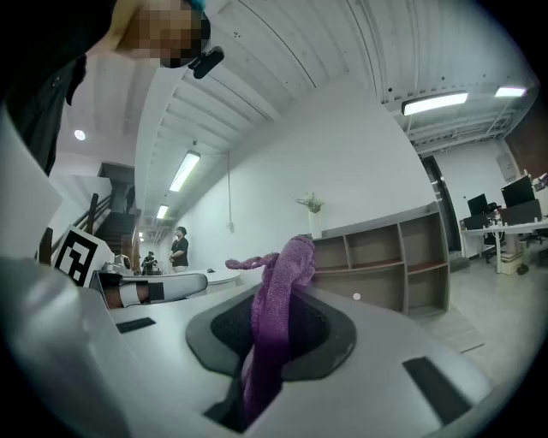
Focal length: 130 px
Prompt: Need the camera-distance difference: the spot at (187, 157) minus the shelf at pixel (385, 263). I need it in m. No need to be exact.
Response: 0.8 metres

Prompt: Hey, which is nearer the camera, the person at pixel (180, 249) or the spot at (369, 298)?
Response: The spot at (369, 298)

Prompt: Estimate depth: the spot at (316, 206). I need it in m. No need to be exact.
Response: 0.8 metres

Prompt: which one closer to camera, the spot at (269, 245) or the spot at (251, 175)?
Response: The spot at (269, 245)

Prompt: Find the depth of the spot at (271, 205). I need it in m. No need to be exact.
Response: 1.2 metres

